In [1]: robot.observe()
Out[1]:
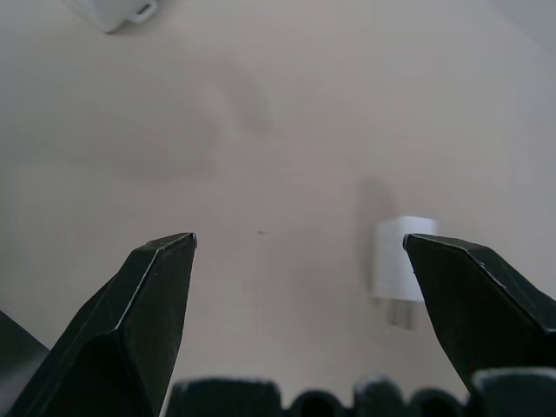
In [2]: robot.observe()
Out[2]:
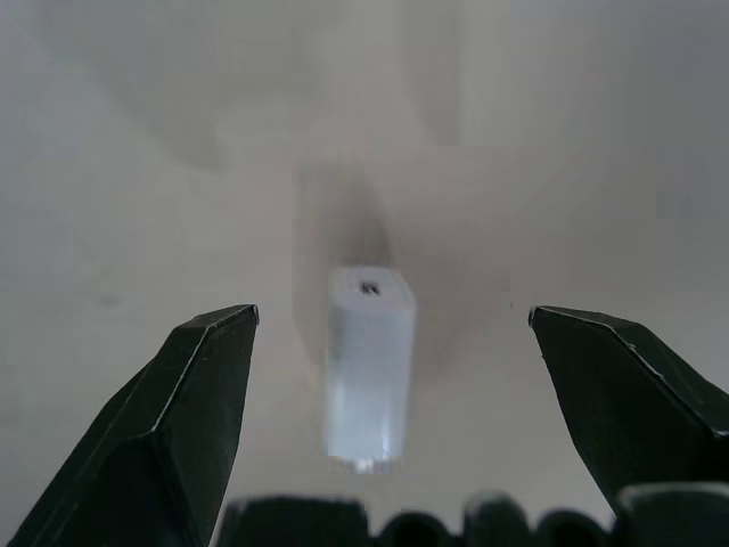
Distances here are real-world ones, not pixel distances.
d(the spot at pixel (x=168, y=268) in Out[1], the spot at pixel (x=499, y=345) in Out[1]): 2.7 inches
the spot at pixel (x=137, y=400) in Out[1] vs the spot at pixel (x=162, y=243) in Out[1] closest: the spot at pixel (x=137, y=400) in Out[1]
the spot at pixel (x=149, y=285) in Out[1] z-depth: 2.6 inches
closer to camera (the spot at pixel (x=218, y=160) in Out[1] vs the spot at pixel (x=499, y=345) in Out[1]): the spot at pixel (x=499, y=345) in Out[1]
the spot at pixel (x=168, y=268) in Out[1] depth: 3.1 inches
